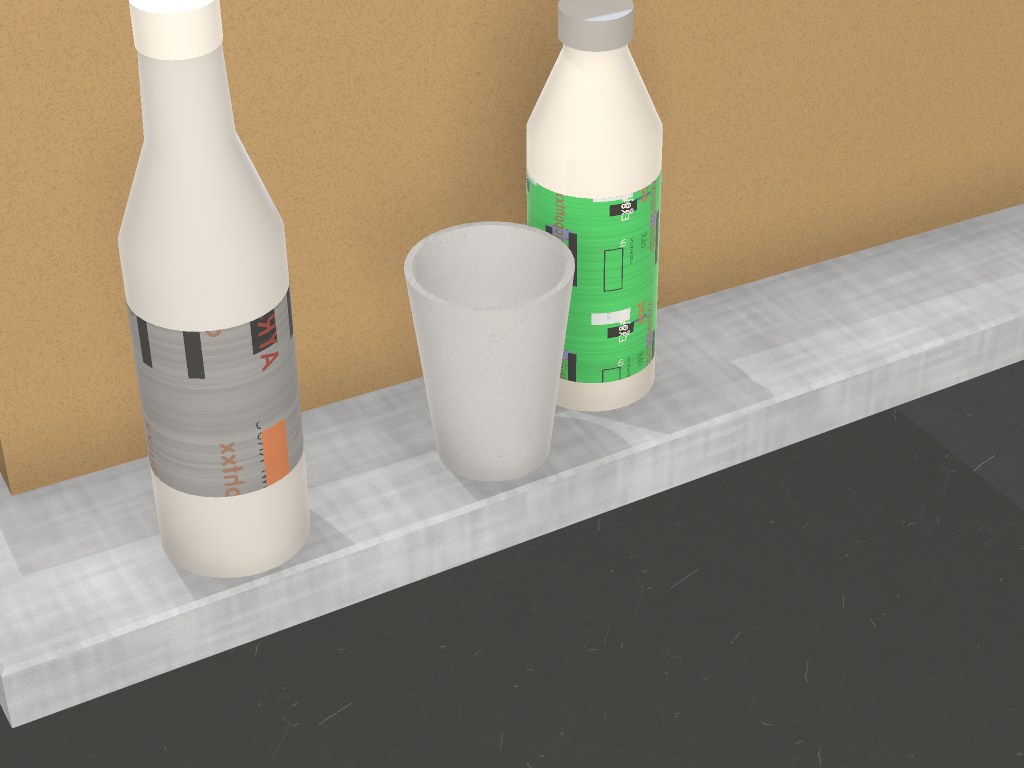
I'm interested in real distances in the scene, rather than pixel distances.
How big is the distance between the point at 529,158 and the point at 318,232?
0.09 meters

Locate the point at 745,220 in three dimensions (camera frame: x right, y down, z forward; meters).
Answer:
(0.108, -0.076, 0.937)

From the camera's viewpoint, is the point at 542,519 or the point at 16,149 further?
the point at 542,519

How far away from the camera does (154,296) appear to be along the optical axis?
2.350ft

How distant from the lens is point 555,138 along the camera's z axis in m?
0.81

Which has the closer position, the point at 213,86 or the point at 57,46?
the point at 213,86

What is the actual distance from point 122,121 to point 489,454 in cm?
19.8

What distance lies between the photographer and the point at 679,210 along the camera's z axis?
916 mm

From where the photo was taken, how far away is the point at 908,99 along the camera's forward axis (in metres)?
0.94

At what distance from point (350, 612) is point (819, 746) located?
18.51 inches

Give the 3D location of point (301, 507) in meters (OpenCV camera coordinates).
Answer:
(-0.083, 0.049, 0.793)

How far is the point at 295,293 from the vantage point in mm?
843

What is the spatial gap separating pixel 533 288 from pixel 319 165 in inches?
3.99

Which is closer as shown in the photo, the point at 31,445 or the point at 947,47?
the point at 31,445

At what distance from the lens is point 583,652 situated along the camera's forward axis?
75.11 inches

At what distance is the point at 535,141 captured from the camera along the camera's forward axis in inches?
32.12

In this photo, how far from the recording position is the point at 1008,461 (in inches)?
84.40
